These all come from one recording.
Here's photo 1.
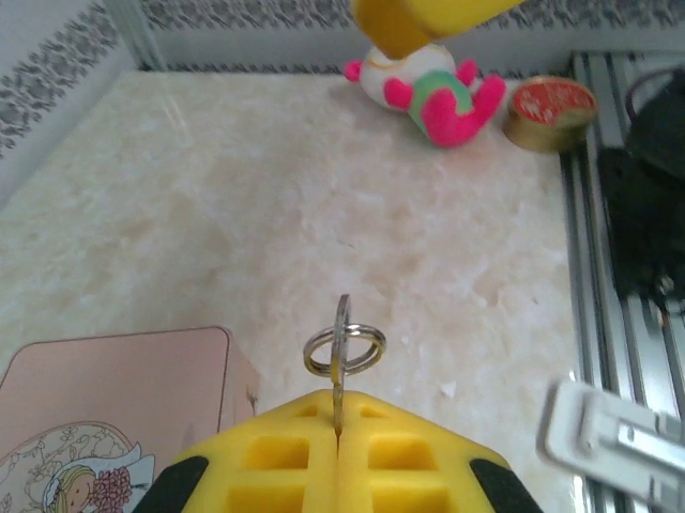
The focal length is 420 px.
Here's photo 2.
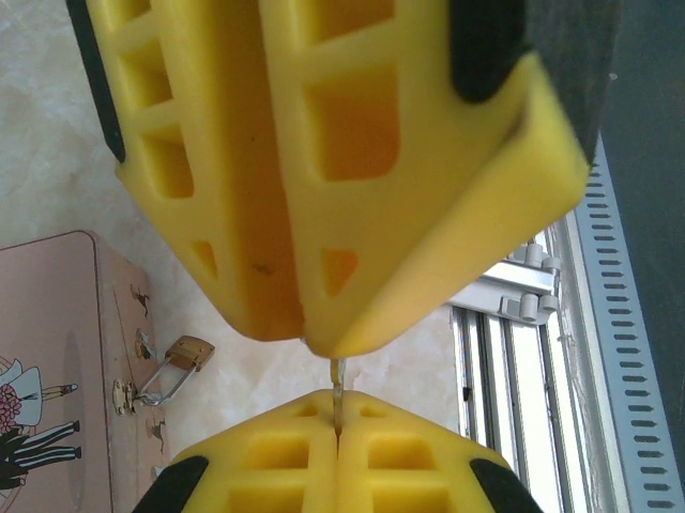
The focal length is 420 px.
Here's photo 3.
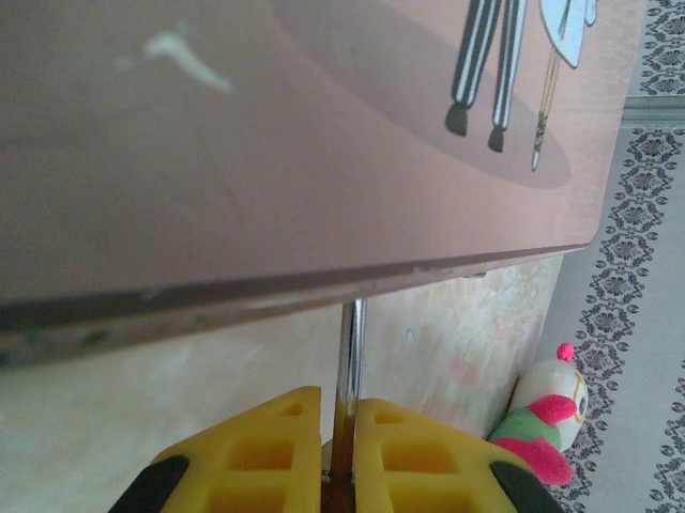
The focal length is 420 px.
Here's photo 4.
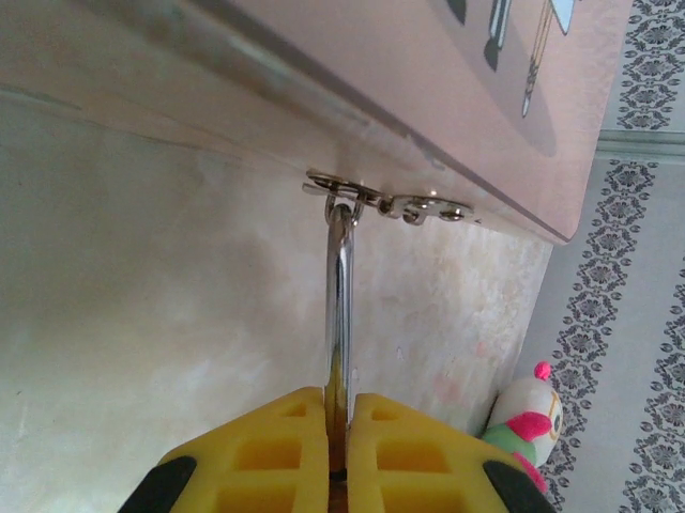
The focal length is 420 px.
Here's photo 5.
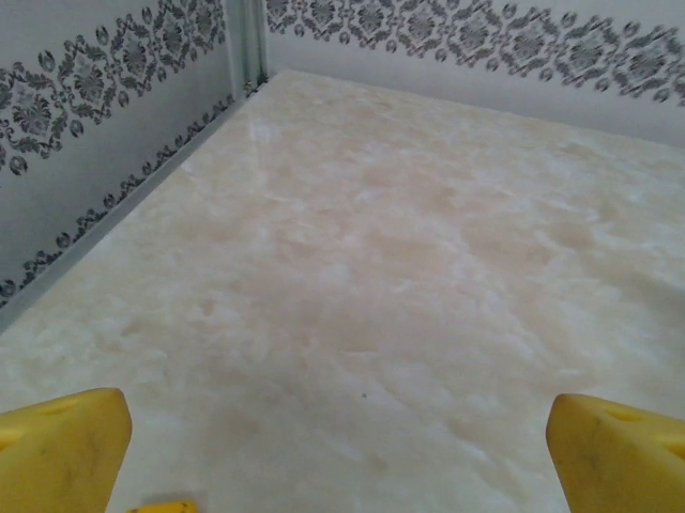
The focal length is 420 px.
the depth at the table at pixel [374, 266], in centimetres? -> 31.6
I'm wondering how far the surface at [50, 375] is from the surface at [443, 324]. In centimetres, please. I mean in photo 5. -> 24.4
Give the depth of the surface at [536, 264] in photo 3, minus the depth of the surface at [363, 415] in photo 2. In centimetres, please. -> 41.5
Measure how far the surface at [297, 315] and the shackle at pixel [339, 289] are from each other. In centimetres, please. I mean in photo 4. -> 10.2
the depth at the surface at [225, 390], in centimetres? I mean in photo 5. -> 24.4
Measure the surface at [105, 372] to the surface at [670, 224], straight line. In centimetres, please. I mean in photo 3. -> 78.3
